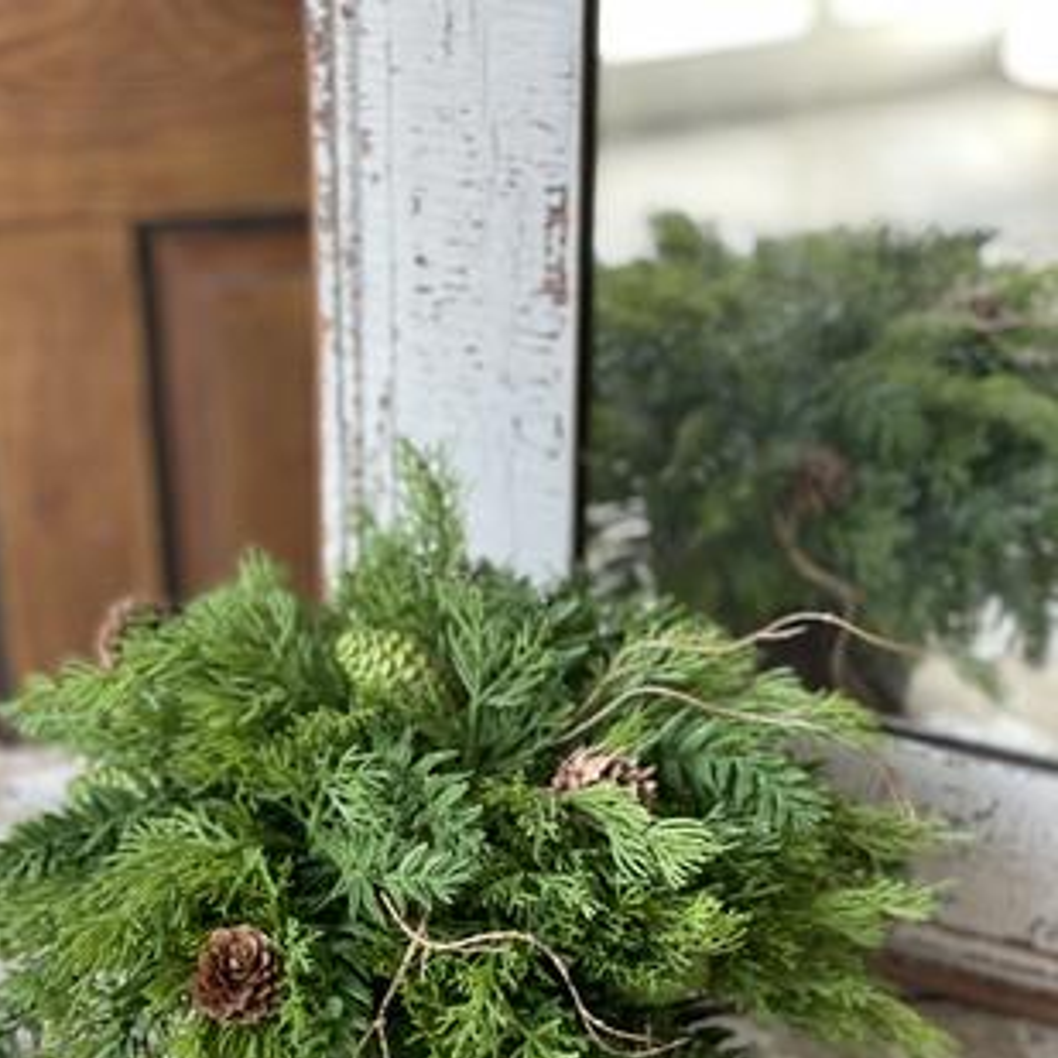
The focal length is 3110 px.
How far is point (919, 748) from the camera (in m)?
1.125
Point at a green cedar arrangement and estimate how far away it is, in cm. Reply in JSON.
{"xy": [429, 891], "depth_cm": 92.4}
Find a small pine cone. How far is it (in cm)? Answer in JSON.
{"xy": [604, 772], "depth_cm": 94.9}
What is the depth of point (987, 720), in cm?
112.6
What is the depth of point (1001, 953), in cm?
114.7
